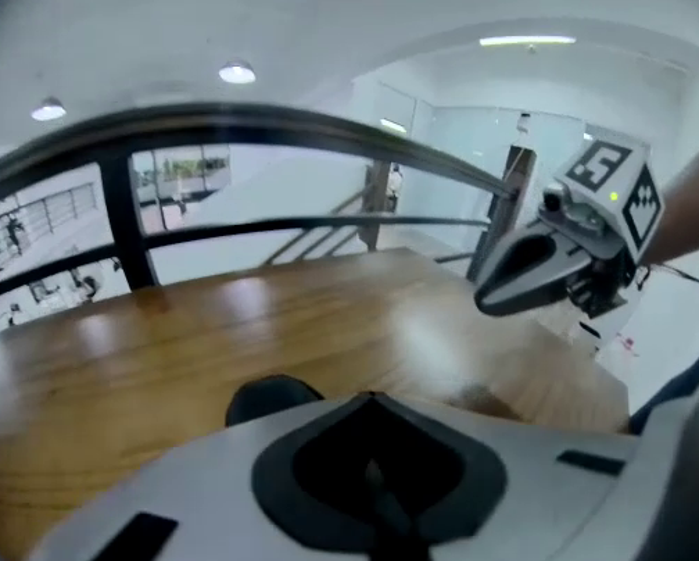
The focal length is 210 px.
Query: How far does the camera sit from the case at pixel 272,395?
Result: Somewhere near 12.2cm.
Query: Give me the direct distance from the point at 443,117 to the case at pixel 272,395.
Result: I'd say 455.7cm.
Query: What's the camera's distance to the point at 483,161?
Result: Around 271.0cm.
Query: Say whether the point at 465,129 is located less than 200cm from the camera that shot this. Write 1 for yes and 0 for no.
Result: 0
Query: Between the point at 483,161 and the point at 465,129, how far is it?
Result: Estimated: 67.1cm.
